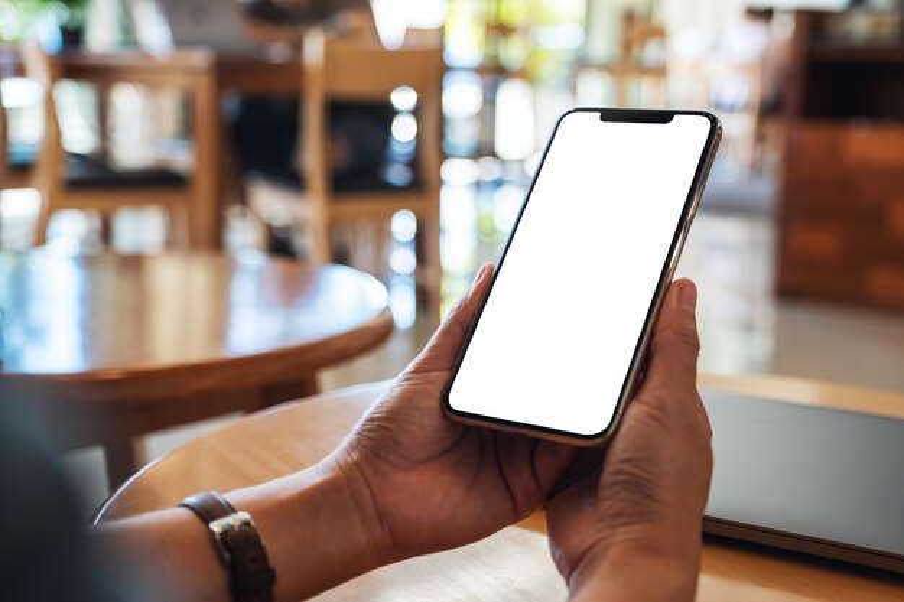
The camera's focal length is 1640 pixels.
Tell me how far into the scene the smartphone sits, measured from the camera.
Roughly 724 millimetres.
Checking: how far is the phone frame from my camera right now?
Close to 691 millimetres.
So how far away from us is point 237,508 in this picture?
The camera is 677 millimetres from point 237,508.
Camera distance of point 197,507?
664 millimetres, roughly.
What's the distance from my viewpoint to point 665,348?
Somewhere near 661 millimetres.
